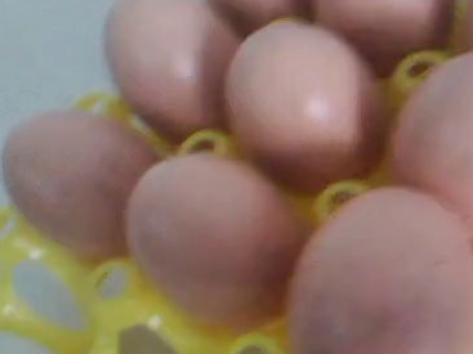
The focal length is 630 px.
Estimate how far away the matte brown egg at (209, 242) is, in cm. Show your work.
Real span ≈ 3.9 cm
Endpoints: (186, 311), (238, 161)
Span in pixels = √((238 − 186)² + (311 − 161)²) = 159 px
Depth = focal length × real span ÷ span in pixels = 630 × 3.9 ÷ 159 = 15.5 cm
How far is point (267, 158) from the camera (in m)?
0.174
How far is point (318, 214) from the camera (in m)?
0.166
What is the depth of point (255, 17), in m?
0.208
